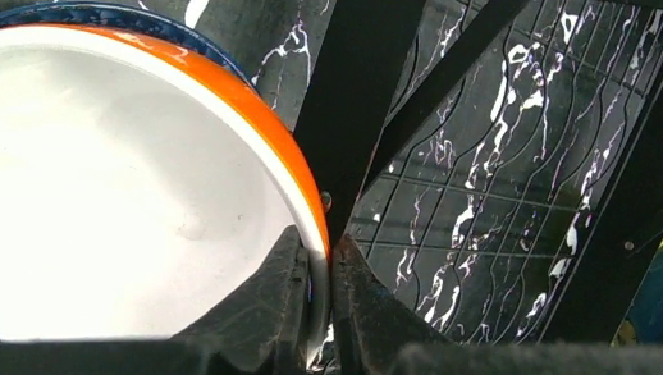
Question: depth of the point at (188, 238)
Use a full sentence.
Answer: The distance from the camera to the point at (188, 238) comes out to 16 cm.

Question: depth of the point at (255, 22)
Use a full sentence.
Answer: The distance from the camera to the point at (255, 22) comes out to 23 cm.

Question: depth of the point at (146, 266)
Use a full sentence.
Answer: The distance from the camera to the point at (146, 266) comes out to 17 cm.

Question: depth of the point at (533, 288)
Use a full sentence.
Answer: The distance from the camera to the point at (533, 288) comes out to 43 cm.

Question: depth of the point at (466, 231)
Use a full sentence.
Answer: The distance from the camera to the point at (466, 231) comes out to 36 cm.

Question: depth of the point at (41, 53)
Use a full sentence.
Answer: The distance from the camera to the point at (41, 53) comes out to 12 cm.

Question: How far from the camera would you say the point at (122, 243) is? Use a full sentence.
Answer: The distance from the camera to the point at (122, 243) is 17 cm.

Question: Can you estimate how far the point at (255, 22) is from the point at (188, 238)? Use a full sentence.
Answer: The point at (188, 238) and the point at (255, 22) are 10 cm apart.

